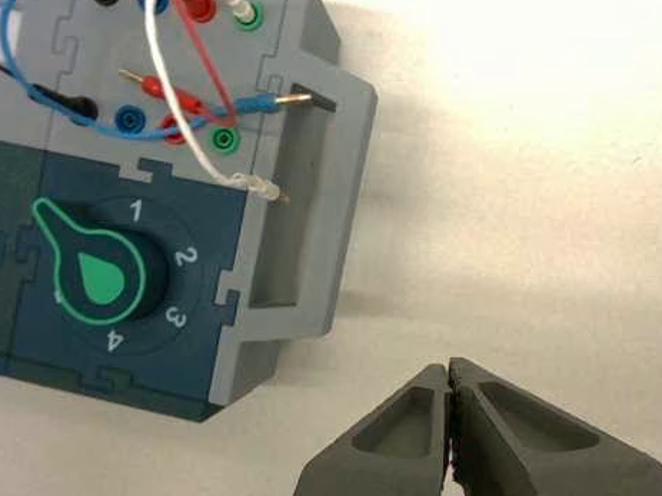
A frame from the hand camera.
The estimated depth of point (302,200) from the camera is 0.309 meters.
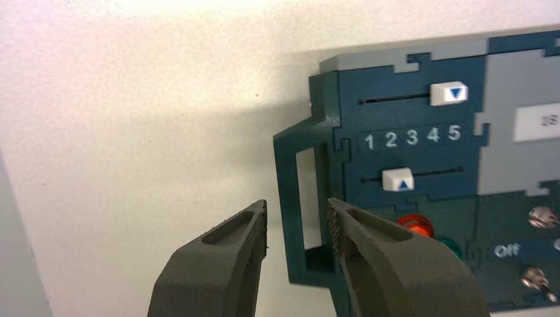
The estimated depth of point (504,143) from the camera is 0.206 meters.
